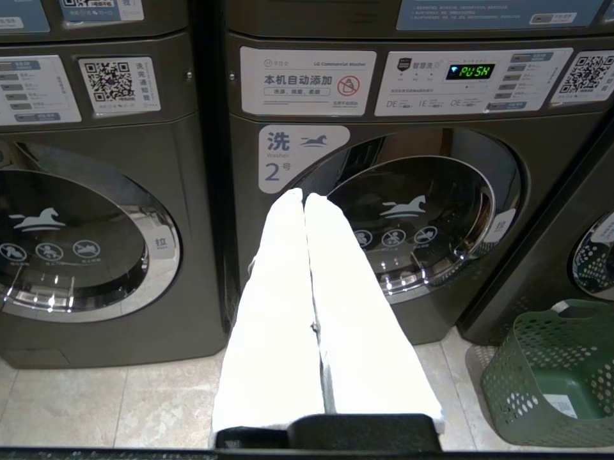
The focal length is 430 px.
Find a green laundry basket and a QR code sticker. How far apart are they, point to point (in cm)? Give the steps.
Green laundry basket: at (579, 374), depth ≈ 126.7 cm
QR code sticker: at (109, 80), depth ≈ 60.5 cm
Offset in the image plane ≈ 132.8 cm
Depth offset = 126.7 - 60.5 = 66.2 cm
Straight-line distance = √(offset in the image plane² + depth offset²) = √(132.8² + 66.2²) = 148.4 cm
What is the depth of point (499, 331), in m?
1.31
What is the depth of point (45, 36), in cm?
54.4
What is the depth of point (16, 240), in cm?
85.5
